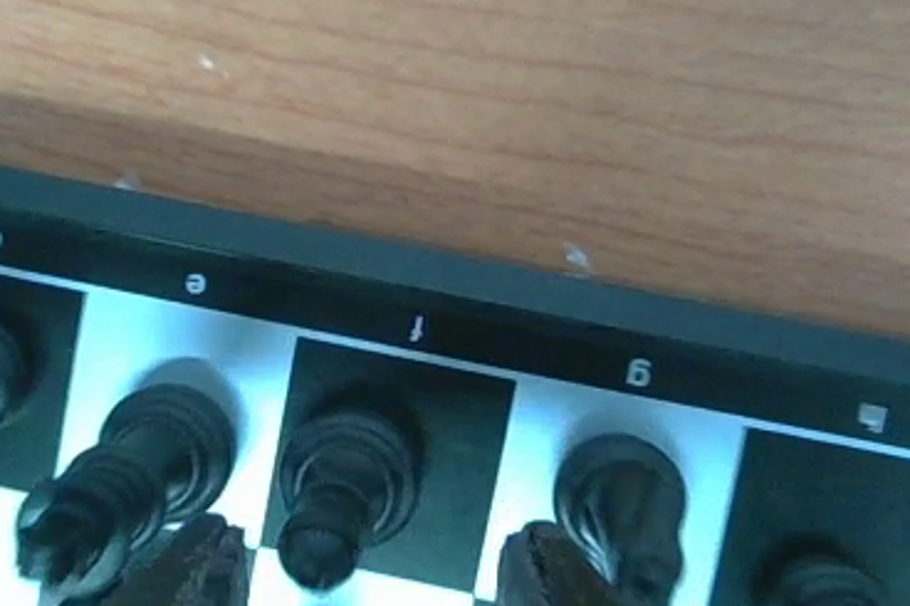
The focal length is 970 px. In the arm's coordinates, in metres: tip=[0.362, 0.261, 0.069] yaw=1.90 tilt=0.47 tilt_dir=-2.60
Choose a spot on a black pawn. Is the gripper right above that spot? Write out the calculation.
Black pawn: at (354, 461)
Going straight down, the gripper lands at: (413, 454)
Gap right in the image ≈ -0.009 m
Gap up in the image ≈ 0.000 m
Image right, in the arm's axes = (cos(yaw), sin(yaw)) = (cos(1.90), sin(1.90)) = (-0.323, 0.946)
Image up, in the arm's axes = (-sin(yaw), cos(yaw)) = (-0.946, -0.323)
Move = gap right × image right + gap up × image up = -0.009 × (-0.323, 0.946) + 0.000 × (-0.946, -0.323) = (0.003, -0.009) m
New position = tip + move = (0.362, 0.261) + (0.003, -0.009) = (0.365, 0.252) m
Length of the move = √(0.003² + (-0.009)²) = 0.009 m
Lined up (within 0.02 m)? 0.009 < 0.02, so yes
